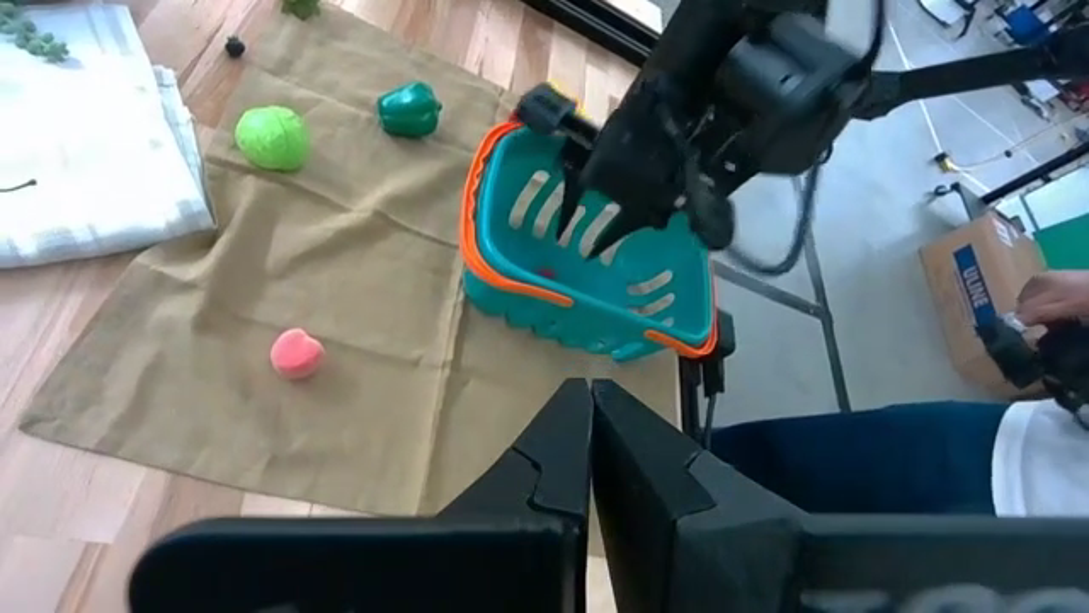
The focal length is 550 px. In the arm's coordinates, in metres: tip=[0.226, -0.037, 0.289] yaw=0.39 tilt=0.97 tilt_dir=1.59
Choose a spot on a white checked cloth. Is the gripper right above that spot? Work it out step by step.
White checked cloth: at (96, 120)
Spot straight below the gripper: (336, 557)
Error right in the image ≈ -0.209 m
Error up in the image ≈ 0.255 m
Image right, in the arm's axes = (cos(yaw), sin(yaw)) = (cos(0.39), sin(0.39)) = (0.925, 0.380)
Image up, in the arm's axes = (-sin(yaw), cos(yaw)) = (-0.380, 0.925)
Move = error right × image right + error up × image up = -0.209 × (0.925, 0.380) + 0.255 × (-0.380, 0.925) = (-0.290, 0.156) m
Goal = tip + move = (0.226, -0.037) + (-0.290, 0.156) = (-0.064, 0.119) m
Distance to move = √((-0.290)² + 0.156²) = 0.329 m
Lined up (within 0.02 m)? 0.329 ≥ 0.02, so no
